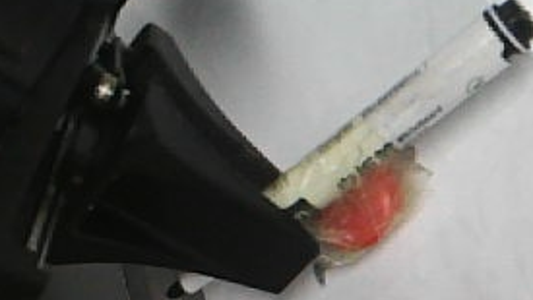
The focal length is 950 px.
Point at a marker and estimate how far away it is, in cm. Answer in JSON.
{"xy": [501, 33], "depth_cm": 24.6}
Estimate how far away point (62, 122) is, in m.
0.22
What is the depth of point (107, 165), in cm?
22.6
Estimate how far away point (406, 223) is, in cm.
27.6
